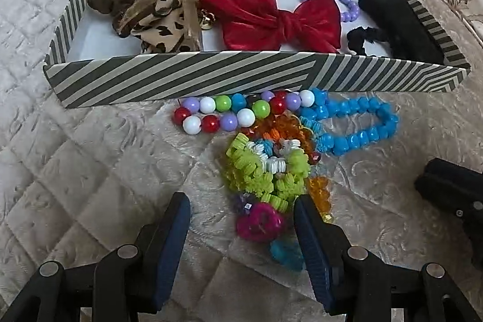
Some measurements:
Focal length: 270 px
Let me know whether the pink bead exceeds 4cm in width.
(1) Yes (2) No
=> (2)
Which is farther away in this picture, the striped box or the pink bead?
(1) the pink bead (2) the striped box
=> (2)
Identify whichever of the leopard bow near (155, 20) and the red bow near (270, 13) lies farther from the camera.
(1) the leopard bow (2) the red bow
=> (2)
